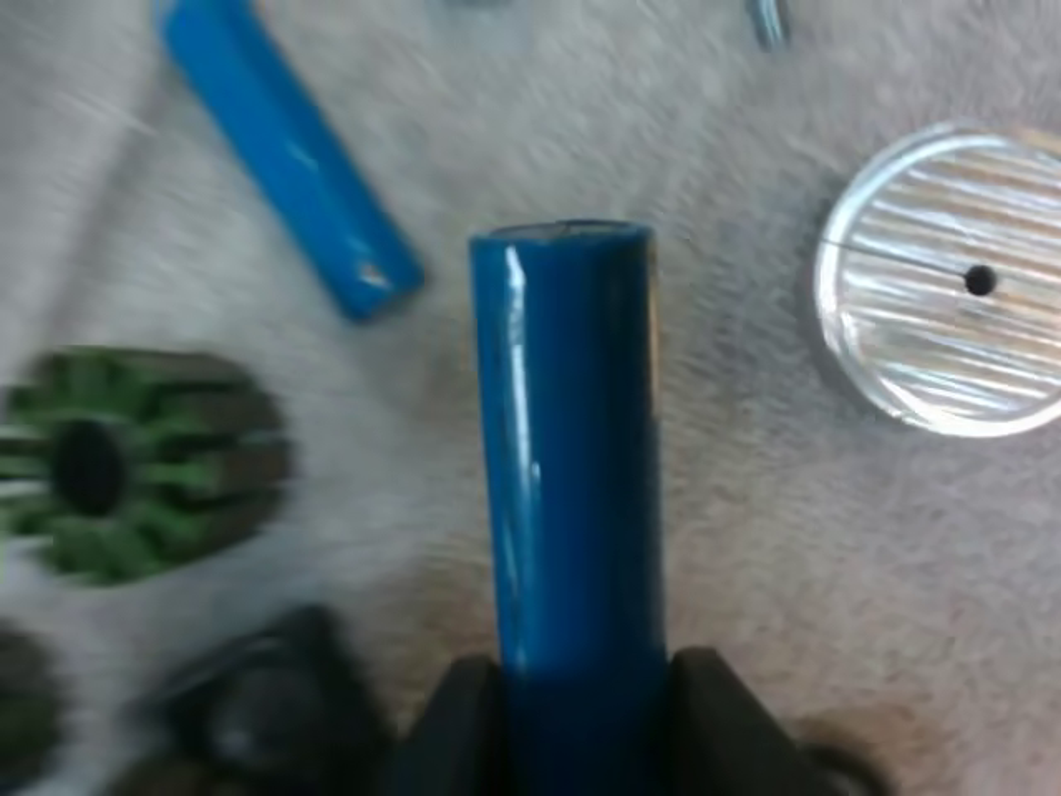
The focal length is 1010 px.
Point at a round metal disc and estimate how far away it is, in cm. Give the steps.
Location: (945, 274)
Edges: (937, 125), (937, 433)
Size in pixels = 433 - 125 = 308 px
Actual size: about 4.9 cm
Depth = focal length * actual size / size in pixels = 1010 * 4.9 / 308 = 16.1 cm
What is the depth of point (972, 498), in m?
0.190
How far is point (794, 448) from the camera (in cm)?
19.3
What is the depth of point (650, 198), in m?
0.193
